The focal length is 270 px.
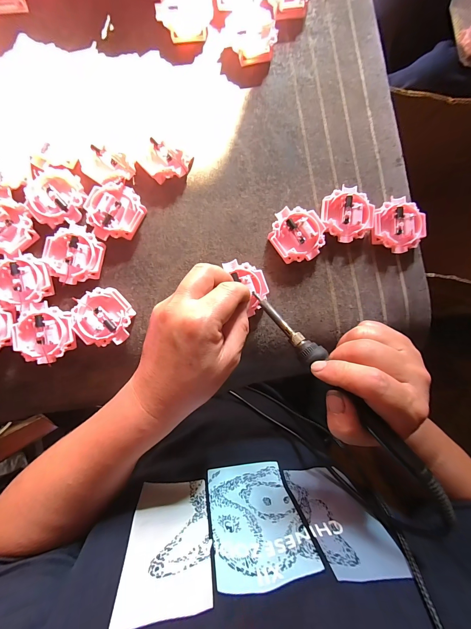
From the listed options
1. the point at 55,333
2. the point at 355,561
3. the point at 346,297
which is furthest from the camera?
the point at 346,297

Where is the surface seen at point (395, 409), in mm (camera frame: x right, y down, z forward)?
(106, 63, 181)

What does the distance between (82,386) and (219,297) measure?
0.18 m

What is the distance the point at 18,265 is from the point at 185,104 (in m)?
0.23

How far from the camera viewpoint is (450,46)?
0.50m

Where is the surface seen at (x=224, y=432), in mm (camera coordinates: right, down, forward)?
(-14, 146, 338)

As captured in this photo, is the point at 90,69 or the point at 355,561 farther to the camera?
the point at 90,69

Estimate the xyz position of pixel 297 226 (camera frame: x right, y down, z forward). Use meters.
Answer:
(0.061, -0.086, 0.267)

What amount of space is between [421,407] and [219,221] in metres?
0.23

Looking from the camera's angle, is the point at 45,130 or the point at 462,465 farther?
the point at 462,465

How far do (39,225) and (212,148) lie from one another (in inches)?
7.41

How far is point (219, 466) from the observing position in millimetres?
304

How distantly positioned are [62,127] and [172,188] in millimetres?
122

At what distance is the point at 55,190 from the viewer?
0.26 meters

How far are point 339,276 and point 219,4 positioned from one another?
0.31 m

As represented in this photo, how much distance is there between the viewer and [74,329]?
25.2 cm

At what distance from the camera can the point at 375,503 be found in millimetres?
248

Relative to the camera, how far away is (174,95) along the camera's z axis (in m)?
0.28

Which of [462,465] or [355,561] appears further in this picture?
[462,465]

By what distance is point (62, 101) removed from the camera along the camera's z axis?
0.27m

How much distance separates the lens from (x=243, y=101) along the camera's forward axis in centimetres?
28.7

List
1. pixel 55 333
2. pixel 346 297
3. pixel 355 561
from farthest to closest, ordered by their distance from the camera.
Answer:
pixel 346 297
pixel 55 333
pixel 355 561

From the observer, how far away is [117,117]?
0.27m
